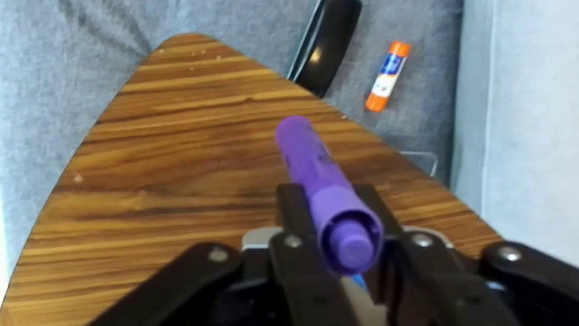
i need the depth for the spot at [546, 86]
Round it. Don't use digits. Sixty-eight centimetres.
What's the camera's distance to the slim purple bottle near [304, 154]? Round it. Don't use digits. Eighteen centimetres.
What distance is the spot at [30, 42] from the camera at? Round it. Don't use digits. Sixty-seven centimetres.
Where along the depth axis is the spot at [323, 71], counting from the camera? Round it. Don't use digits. Seventy-six centimetres.
